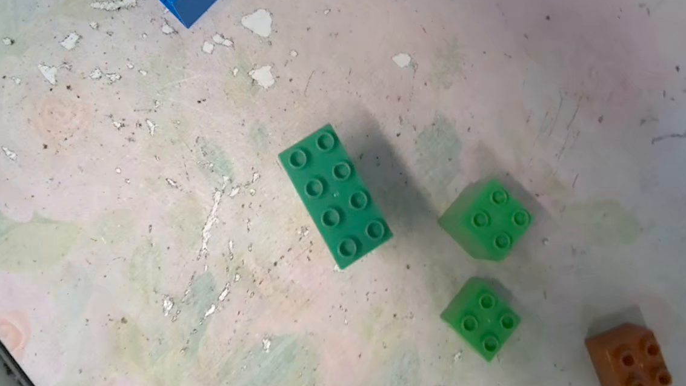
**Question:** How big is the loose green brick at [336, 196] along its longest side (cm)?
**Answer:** 6.3 cm.

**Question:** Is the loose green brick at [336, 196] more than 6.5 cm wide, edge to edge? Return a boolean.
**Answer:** False

